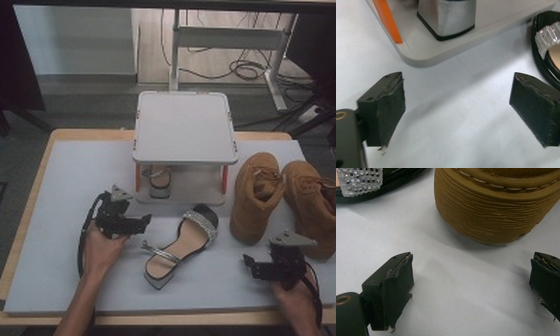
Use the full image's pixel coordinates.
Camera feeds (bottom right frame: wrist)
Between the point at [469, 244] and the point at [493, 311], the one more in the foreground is the point at [493, 311].
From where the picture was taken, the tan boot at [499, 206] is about 7.6 centimetres away.
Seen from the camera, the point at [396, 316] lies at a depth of 7.1 centimetres.
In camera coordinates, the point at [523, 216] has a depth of 8.1 centimetres.
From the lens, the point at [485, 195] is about 7.4 centimetres away.
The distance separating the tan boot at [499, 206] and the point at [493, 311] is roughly 6.3 centimetres.
